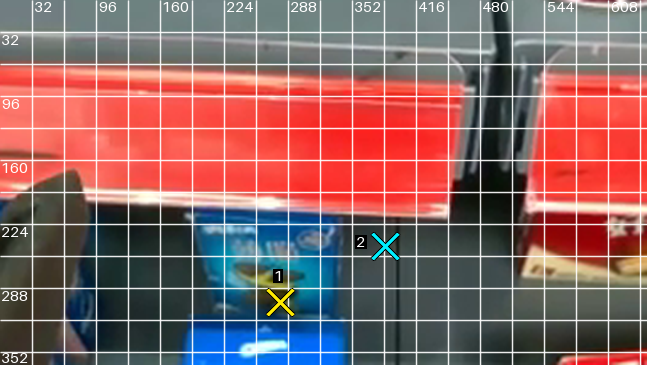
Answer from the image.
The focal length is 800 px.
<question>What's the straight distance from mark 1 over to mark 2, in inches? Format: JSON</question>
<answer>{"value_in": 3.9}</answer>
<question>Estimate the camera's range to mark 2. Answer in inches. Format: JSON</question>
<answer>{"value_in": 24.2}</answer>
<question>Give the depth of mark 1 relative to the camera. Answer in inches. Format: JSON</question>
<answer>{"value_in": 22.3}</answer>
